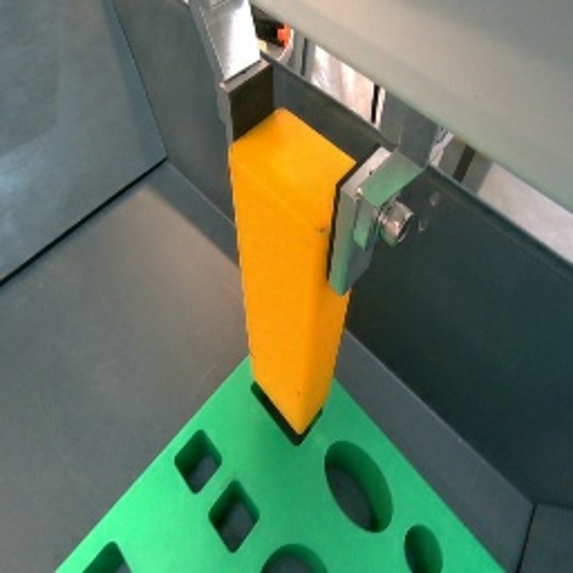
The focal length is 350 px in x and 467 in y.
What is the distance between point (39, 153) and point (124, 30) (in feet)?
0.520

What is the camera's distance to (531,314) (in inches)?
10.19

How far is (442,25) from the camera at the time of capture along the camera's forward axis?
6.3 centimetres

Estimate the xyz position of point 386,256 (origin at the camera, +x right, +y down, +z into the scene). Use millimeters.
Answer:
(97, -21, 320)

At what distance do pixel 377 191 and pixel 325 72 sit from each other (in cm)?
33.8

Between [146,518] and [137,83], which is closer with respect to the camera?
[146,518]

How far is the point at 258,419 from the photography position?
0.891 ft

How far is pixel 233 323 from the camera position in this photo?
36.6 centimetres

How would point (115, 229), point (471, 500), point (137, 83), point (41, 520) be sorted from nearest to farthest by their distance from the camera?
point (41, 520) → point (471, 500) → point (115, 229) → point (137, 83)

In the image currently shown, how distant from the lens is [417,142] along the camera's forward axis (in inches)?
3.86

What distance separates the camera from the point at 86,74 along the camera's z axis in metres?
0.416

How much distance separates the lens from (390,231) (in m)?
0.110

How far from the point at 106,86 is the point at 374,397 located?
41.7 cm

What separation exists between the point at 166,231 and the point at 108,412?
17.1cm

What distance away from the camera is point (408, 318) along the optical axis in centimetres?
32.5

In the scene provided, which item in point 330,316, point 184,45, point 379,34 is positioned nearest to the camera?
point 379,34

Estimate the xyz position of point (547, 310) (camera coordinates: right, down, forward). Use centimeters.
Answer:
(19.4, 1.3, 25.1)

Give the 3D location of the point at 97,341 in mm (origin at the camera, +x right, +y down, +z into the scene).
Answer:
(-182, 41, 347)

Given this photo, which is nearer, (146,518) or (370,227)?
(370,227)

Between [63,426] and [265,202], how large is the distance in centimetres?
27.9

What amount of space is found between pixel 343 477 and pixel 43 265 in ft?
1.170

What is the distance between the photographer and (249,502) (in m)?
0.259

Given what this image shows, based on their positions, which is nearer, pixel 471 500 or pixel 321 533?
pixel 321 533
